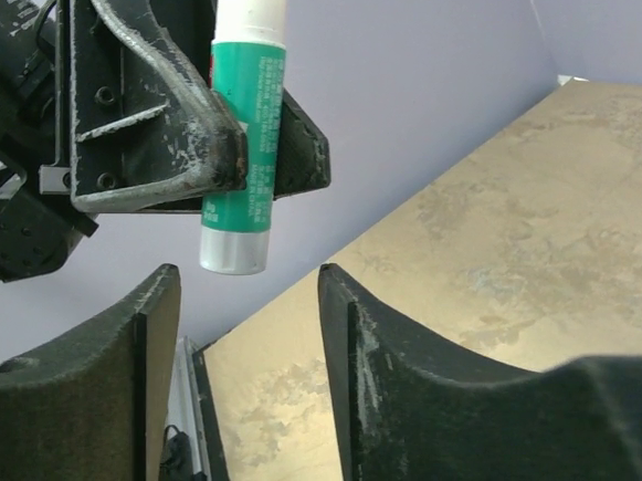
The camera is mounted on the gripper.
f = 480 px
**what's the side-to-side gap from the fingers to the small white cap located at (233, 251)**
left by 0.3 centimetres

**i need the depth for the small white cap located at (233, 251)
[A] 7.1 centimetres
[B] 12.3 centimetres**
B

